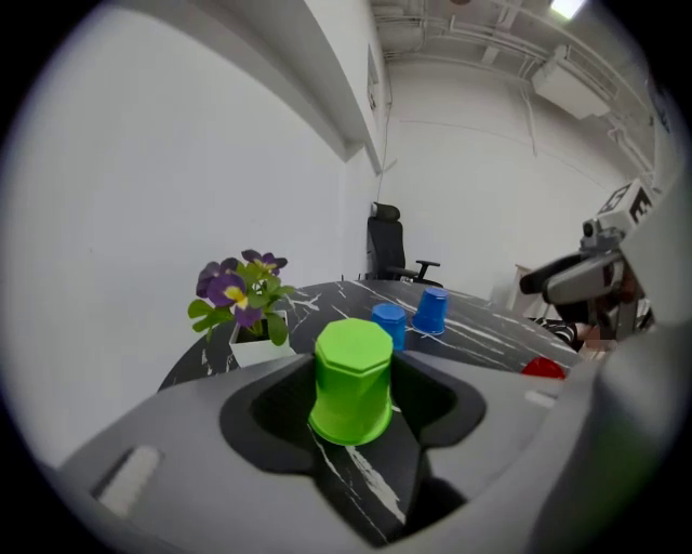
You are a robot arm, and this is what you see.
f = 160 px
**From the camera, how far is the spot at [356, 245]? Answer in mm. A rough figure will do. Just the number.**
1106

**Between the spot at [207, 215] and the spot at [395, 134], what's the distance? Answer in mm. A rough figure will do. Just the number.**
1887

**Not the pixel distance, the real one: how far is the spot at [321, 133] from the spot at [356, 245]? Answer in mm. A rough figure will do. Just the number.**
694

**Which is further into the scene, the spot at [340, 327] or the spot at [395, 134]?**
spot at [395, 134]

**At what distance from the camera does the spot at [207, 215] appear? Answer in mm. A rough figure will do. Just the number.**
257

